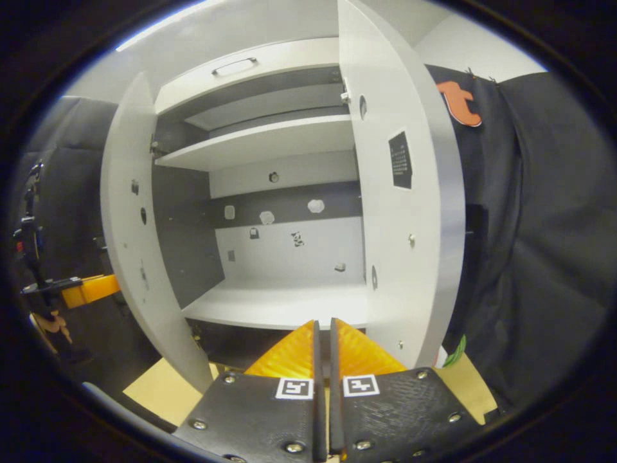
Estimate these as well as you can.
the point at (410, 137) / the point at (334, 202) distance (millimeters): 502
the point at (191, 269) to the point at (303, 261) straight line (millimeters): 344
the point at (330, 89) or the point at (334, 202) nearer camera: point at (330, 89)
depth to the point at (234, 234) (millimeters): 648
